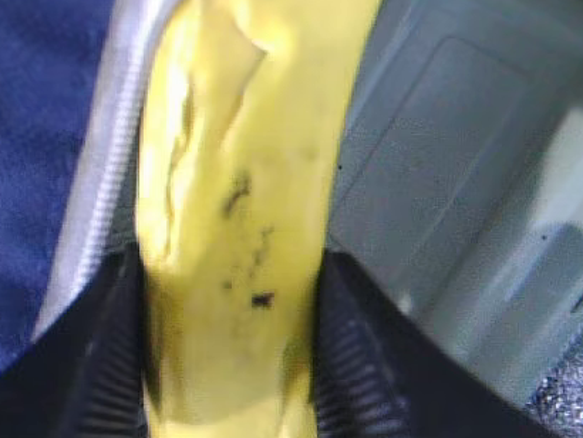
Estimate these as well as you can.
Prompt: Order the spot at pixel x=297, y=206 and the spot at pixel x=512, y=427 by distance to the camera: which is closest?
Response: That's the spot at pixel x=512, y=427.

Prompt: Where along the depth axis is the banana near x=243, y=191, counting from the camera? A rough figure will do.
Response: 9 cm, roughly.

Prompt: From the viewpoint of this shot, is the spot at pixel x=192, y=249 under 5.4 cm away? (Y/N)
Response: N

Prompt: I'm trying to tell which is farther from the camera, the spot at pixel x=397, y=423 or the spot at pixel x=181, y=326.
Response: It's the spot at pixel x=181, y=326.

Prompt: Depth to the spot at pixel x=268, y=216, please. A rough figure will do.
Response: Roughly 10 cm from the viewpoint.

Prompt: Does the gap between the lens and the spot at pixel x=142, y=259 exceed 7 cm? (Y/N)
Response: Y

Prompt: what's the real distance the spot at pixel x=268, y=216 to the spot at pixel x=181, y=326
A rough figure will do.
Response: I get 2 cm.

Prompt: Roughly how far is the spot at pixel x=142, y=259 from the spot at pixel x=192, y=249 in the actual scene? A rough figure will do.
Response: That's roughly 2 cm.

